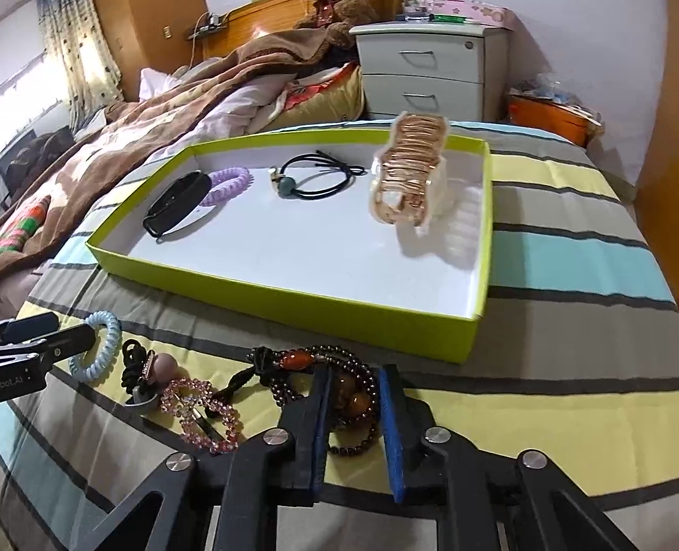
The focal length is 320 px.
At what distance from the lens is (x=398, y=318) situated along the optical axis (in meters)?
0.109

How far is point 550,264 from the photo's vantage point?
0.483 feet

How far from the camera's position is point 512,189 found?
197 mm

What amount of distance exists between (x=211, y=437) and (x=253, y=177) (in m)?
0.209

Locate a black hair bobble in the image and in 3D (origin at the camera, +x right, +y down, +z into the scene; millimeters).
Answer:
[141, 370], at (-100, 46, 132)

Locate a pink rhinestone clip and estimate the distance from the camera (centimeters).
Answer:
(200, 414), 12.3 centimeters

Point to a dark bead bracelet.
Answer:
(350,393)

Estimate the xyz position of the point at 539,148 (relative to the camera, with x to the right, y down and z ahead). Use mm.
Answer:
(182, -121, 234)

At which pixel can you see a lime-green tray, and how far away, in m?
[298,305], 0.126 m

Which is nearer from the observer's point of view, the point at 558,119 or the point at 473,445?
the point at 473,445

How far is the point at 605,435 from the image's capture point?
82 mm

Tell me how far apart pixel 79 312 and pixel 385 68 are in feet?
3.129

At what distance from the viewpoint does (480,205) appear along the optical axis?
187 millimetres

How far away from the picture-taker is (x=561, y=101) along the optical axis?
0.784 meters

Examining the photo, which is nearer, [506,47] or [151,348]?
[151,348]

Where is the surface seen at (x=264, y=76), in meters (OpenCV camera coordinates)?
(-0.218, -0.572, 0.766)

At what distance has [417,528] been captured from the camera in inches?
3.21

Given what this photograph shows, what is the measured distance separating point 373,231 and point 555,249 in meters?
0.109

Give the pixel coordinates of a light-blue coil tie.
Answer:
(99, 347)

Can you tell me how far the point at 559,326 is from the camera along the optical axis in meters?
0.121

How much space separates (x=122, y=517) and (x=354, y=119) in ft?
3.456

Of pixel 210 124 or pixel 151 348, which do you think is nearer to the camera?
pixel 151 348
